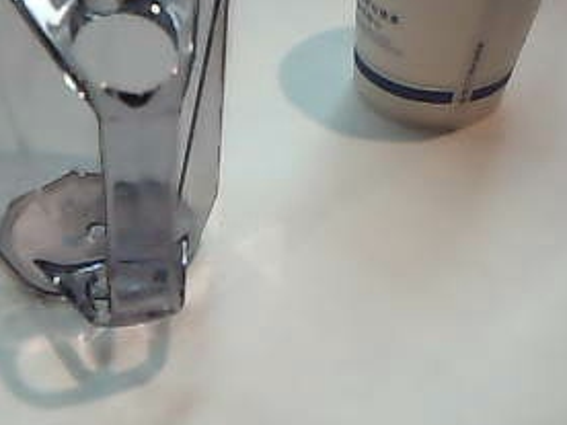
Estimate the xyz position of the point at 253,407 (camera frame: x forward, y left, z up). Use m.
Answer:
(0.234, 0.007, -0.050)

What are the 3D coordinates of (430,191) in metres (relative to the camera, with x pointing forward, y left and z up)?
(0.307, -0.046, 0.006)

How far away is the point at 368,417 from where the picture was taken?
23.5cm

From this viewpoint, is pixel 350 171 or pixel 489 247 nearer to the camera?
pixel 489 247

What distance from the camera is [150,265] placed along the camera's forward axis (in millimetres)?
218

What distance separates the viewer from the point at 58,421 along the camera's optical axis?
0.737ft

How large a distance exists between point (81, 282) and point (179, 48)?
0.08 meters

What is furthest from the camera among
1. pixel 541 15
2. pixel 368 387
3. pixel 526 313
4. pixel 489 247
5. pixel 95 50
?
pixel 541 15

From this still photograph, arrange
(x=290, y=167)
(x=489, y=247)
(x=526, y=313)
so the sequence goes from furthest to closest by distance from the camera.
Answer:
(x=290, y=167) → (x=489, y=247) → (x=526, y=313)

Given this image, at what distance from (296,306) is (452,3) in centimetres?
10.6

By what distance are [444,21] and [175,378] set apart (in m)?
0.14

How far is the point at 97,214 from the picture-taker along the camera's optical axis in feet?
0.70

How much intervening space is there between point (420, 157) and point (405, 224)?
3.6 centimetres

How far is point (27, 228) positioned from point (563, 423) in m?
0.14

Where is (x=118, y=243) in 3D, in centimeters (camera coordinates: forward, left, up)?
(20.9, 3.7, -0.7)

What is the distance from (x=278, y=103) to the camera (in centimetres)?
33.9

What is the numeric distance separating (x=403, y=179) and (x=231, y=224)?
61 millimetres

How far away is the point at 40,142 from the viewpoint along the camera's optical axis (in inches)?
8.17

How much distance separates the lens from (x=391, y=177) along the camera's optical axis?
0.31 m

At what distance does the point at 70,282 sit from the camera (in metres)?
0.23

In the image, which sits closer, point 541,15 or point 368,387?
point 368,387

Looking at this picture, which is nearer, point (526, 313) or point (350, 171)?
point (526, 313)

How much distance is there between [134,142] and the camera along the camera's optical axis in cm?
18.5
